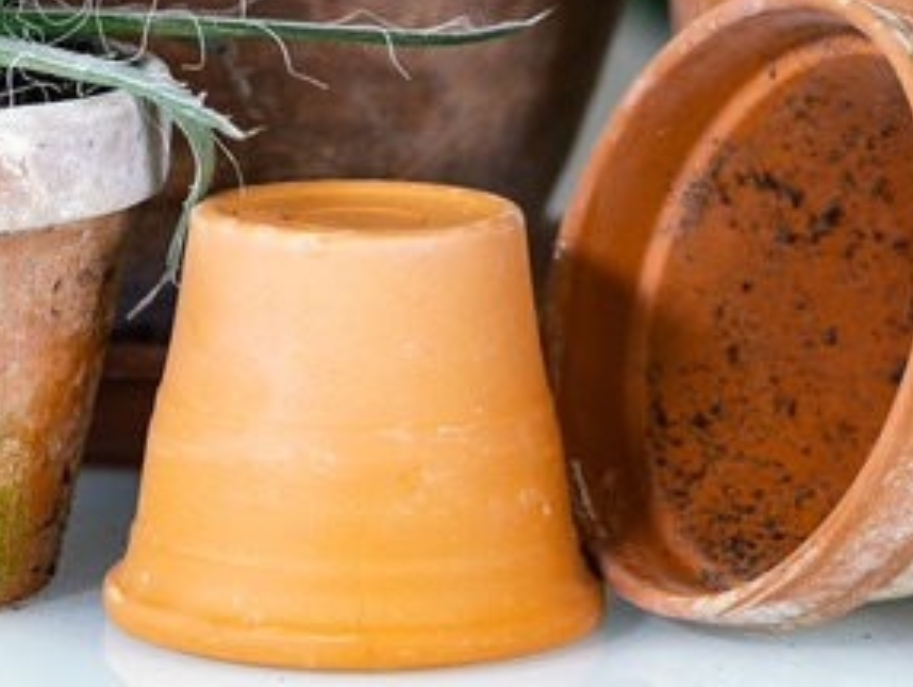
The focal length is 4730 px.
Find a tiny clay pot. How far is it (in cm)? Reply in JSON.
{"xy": [352, 439], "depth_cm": 123.6}
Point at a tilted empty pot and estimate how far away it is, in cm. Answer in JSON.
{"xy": [837, 333], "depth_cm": 137.3}
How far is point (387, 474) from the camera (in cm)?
123.7
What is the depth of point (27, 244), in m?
1.253
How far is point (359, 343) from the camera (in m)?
1.236
